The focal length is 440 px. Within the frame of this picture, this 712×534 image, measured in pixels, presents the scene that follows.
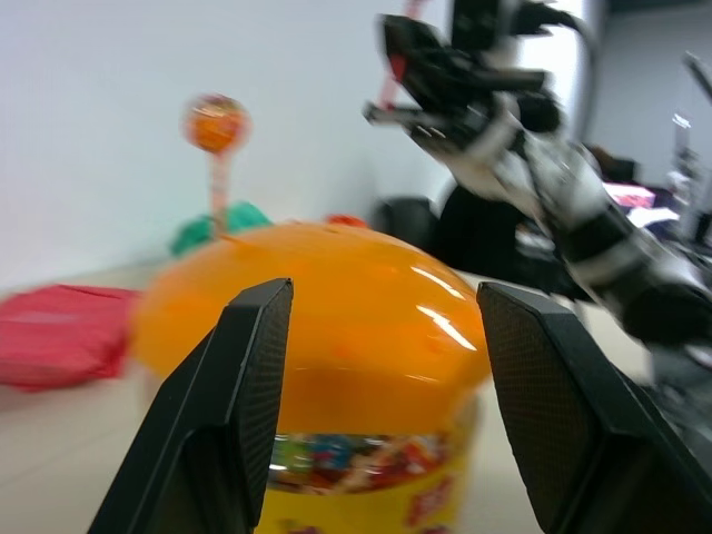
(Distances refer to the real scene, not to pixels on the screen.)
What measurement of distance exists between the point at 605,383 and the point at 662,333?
1.091 feet

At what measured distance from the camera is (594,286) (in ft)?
1.127

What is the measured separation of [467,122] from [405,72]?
5.6 centimetres

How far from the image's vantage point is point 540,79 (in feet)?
0.893

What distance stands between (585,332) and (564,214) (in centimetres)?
28.6

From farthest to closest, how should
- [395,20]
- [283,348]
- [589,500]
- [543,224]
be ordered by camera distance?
[543,224], [395,20], [283,348], [589,500]

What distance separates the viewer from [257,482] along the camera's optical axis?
6.9cm

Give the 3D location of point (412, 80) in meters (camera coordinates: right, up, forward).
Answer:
(0.035, 0.120, 0.278)

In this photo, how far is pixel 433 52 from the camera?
26.8 cm

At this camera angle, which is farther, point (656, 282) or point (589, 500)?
point (656, 282)

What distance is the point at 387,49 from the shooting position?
264 millimetres

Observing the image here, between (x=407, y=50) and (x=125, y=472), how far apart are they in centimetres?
26.2

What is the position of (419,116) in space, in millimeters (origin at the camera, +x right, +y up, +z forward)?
(44, 105, 302)

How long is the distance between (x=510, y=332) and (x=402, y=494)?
0.346 feet

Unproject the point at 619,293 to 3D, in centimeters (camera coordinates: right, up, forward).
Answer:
(20.1, -1.9, 33.4)

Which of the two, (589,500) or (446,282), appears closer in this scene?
(589,500)

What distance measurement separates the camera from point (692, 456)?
5.7 centimetres

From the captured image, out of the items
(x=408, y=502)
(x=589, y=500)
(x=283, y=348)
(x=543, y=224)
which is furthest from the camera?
(x=543, y=224)

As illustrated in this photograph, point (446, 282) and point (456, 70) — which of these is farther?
point (456, 70)

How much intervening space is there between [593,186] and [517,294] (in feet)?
0.916

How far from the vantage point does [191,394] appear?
0.062 meters

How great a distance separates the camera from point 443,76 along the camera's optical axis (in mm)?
275

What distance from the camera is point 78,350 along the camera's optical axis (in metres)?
0.434
